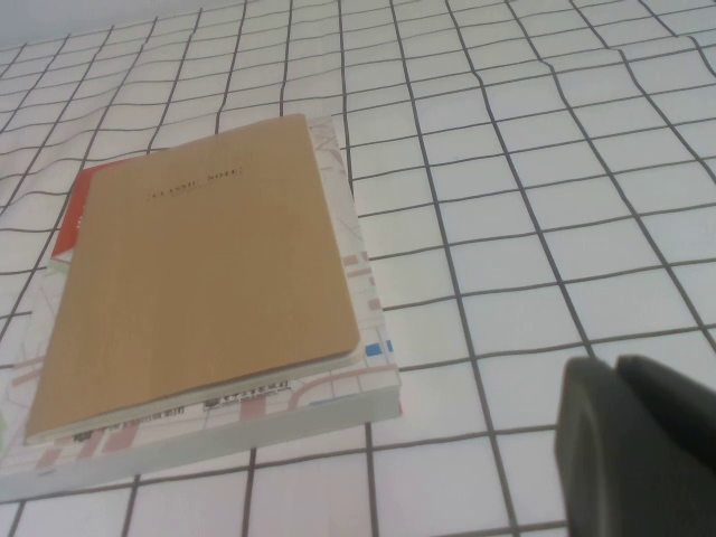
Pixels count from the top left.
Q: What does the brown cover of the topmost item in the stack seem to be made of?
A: It seems to be made of cardboard or thick kraft paper.
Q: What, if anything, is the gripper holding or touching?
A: The gripper does not appear to be holding or touching anything.
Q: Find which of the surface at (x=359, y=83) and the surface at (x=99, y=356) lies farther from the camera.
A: The more distant is the surface at (x=359, y=83).
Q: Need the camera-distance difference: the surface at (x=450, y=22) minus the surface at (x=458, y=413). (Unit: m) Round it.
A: Roughly 0.29 meters farther from the camera.
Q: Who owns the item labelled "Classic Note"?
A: The photo cannot show that.
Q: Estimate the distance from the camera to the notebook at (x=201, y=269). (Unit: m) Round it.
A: Looks like 0.33 meters.
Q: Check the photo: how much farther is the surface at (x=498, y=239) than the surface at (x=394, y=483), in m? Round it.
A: The gap is 0.09 meters.
